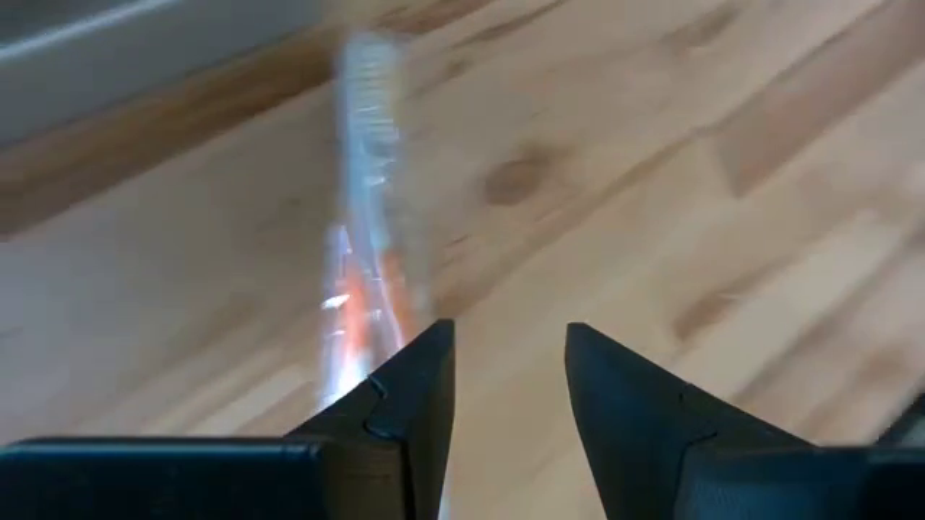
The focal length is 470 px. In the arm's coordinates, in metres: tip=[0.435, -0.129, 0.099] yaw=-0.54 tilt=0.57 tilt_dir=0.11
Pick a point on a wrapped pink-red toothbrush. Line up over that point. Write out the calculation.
Wrapped pink-red toothbrush: pixel (362, 275)
Where the gripper would land: (402, 311)
Error right in the image ~ -0.015 m
Error up in the image ~ 0.015 m
Image right, in the arm's axes = (cos(yaw), sin(yaw)) = (cos(-0.54), sin(-0.54)) = (0.858, -0.514)
Image up, in the arm's axes = (-sin(yaw), cos(yaw)) = (0.514, 0.858)
Move = error right * image right + error up * image up = -0.015 * (0.858, -0.514) + 0.015 * (0.514, 0.858) = (-0.005, 0.021) m
Goal = tip + move = (0.435, -0.129) + (-0.005, 0.021) = (0.430, -0.108) m
Distance to move = sqrt((-0.005)**2 + 0.021**2) = 0.022 m
Already lined up (within 0.02 m)? 0.022 >= 0.02, so no
